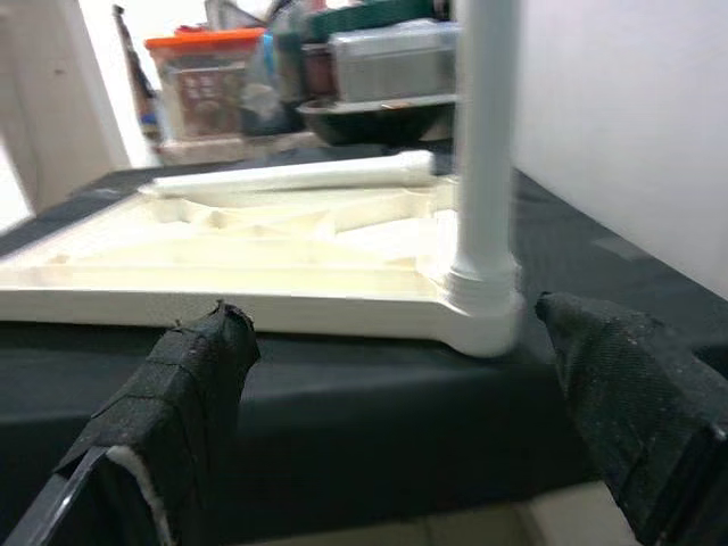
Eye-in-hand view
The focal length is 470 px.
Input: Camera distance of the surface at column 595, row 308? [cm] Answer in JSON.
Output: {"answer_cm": 9.0}
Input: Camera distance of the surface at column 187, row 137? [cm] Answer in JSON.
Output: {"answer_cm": 134.4}
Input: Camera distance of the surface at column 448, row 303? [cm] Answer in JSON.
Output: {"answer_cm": 32.3}
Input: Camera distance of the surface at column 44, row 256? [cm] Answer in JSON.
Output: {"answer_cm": 47.6}
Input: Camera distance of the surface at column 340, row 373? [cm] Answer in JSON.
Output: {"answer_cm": 31.6}
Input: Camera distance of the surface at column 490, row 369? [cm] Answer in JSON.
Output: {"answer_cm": 31.1}
